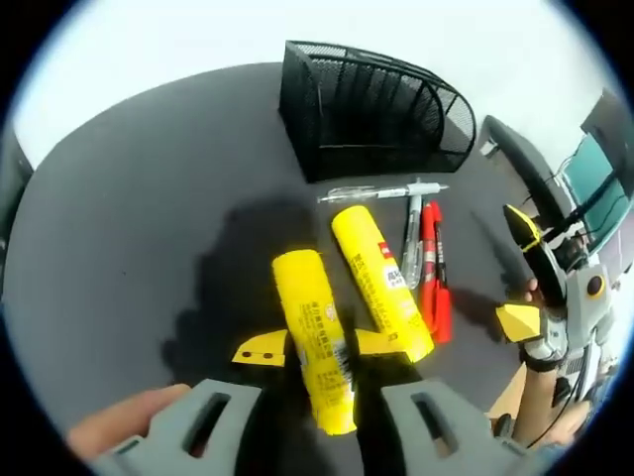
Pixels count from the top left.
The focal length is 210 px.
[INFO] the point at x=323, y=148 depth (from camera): 14.9 centimeters.
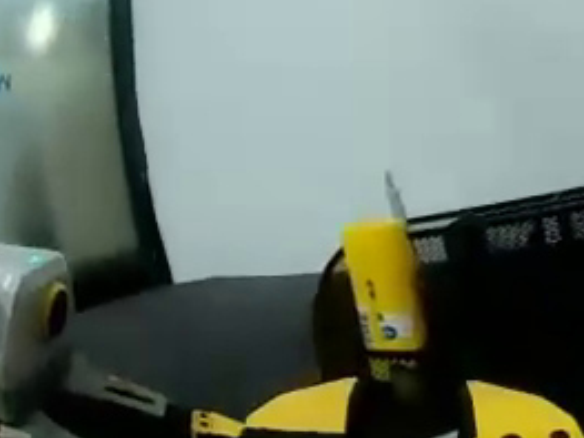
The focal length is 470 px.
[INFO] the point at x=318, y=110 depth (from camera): 75.6 centimeters.
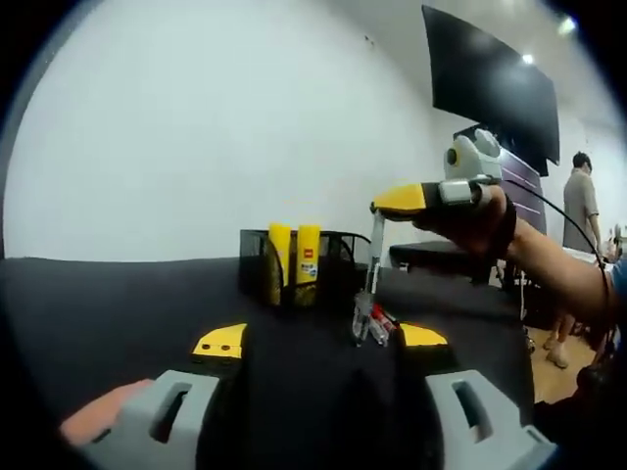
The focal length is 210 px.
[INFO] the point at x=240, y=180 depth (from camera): 57.3 centimeters.
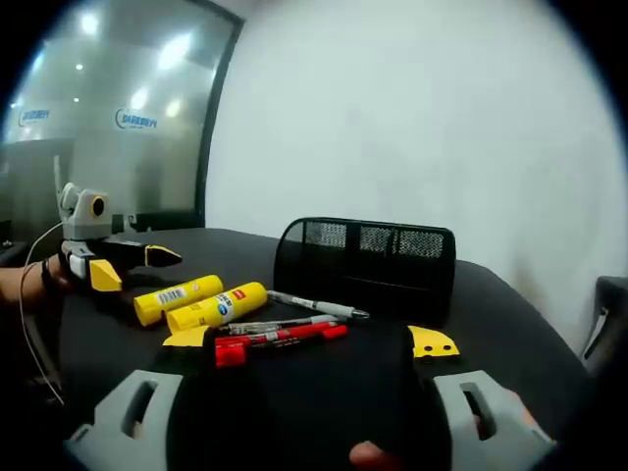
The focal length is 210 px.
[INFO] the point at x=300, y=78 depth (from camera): 66.2 centimeters.
